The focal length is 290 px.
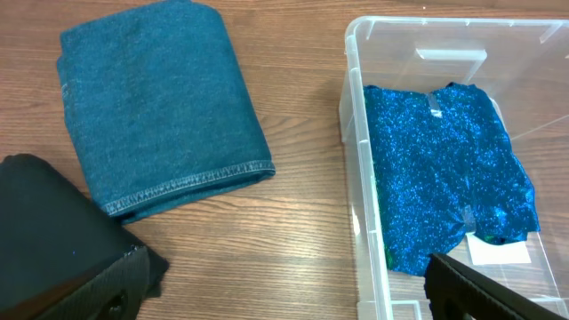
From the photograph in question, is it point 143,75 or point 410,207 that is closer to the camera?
point 410,207

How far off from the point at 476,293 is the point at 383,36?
0.322 m

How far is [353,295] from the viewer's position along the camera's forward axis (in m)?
0.336

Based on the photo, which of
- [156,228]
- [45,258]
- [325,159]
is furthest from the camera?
[325,159]

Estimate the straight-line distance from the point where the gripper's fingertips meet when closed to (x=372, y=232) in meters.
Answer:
0.157

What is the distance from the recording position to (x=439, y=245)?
322 millimetres

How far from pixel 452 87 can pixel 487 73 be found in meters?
0.063

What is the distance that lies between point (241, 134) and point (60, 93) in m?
0.295

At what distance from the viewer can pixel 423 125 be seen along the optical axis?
0.355 m

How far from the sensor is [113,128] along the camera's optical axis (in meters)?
0.345

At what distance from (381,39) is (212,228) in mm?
303

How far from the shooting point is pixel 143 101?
35.6 centimetres

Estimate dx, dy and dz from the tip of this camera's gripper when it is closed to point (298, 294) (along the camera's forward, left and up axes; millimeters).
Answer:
(239, -16, -122)

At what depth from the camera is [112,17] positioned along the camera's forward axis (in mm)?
391

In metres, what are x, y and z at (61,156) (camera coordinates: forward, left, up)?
(0.387, 0.303, 0.007)

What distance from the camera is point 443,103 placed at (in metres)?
0.366

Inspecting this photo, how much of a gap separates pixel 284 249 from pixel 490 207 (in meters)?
0.248

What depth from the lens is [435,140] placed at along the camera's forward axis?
0.347 meters

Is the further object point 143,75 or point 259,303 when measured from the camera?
point 143,75

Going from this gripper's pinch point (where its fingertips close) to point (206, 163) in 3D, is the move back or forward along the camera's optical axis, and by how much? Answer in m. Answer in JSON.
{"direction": "forward", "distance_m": 0.242}

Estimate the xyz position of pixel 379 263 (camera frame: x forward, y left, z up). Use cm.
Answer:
(22.2, -7.2, -7.9)

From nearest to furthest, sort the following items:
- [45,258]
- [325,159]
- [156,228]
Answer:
[45,258] → [156,228] → [325,159]

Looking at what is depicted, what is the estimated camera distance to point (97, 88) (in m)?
0.365

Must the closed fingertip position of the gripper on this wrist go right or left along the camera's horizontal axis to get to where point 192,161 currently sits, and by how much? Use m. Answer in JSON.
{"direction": "left", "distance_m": 0.107}

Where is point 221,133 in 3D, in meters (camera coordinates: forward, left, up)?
(0.348, 0.077, 0.033)

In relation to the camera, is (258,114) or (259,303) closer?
(259,303)

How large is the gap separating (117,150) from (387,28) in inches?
13.35
